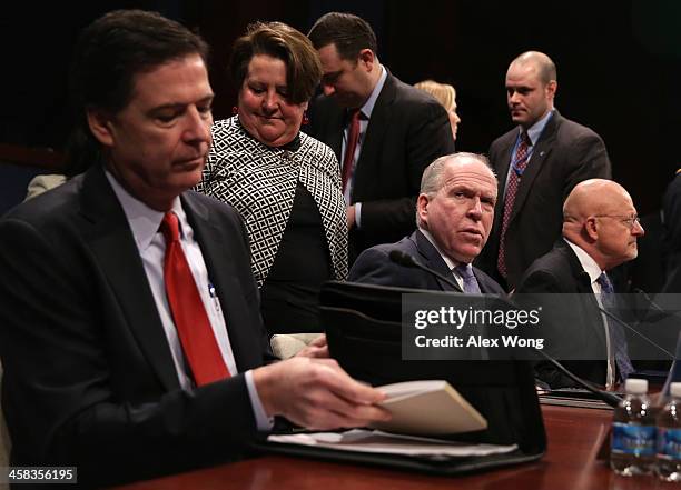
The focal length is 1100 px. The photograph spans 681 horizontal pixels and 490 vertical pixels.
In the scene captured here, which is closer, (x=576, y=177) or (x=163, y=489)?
(x=163, y=489)

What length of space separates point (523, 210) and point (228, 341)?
3497 mm

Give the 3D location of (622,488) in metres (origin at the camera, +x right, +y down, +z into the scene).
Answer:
(0.40, 0.34, 1.55)

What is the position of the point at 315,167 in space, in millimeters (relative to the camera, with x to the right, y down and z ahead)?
(-77, -239, 3373)

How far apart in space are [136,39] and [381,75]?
2.38m

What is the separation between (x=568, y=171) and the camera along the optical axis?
526 cm

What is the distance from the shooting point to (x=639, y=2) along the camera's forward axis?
7.62 m

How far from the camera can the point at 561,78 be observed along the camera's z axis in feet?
25.0

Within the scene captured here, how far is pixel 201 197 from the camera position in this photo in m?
2.12

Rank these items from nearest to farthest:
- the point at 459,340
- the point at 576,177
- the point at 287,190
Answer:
the point at 459,340 < the point at 287,190 < the point at 576,177

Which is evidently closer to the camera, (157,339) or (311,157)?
(157,339)

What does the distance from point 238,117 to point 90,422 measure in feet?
5.97

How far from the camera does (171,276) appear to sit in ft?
6.15

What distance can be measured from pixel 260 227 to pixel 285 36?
569mm

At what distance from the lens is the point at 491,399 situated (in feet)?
5.76

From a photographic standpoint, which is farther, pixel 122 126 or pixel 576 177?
pixel 576 177

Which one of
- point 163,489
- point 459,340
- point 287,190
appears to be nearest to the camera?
point 163,489

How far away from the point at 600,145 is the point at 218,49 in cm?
199

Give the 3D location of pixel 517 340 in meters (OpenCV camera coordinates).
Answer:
(0.30, 0.16, 1.83)

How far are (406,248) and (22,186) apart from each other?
217 cm

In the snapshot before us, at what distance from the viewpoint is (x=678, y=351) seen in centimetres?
181

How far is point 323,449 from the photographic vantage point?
5.47ft

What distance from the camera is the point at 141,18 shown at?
1855 millimetres
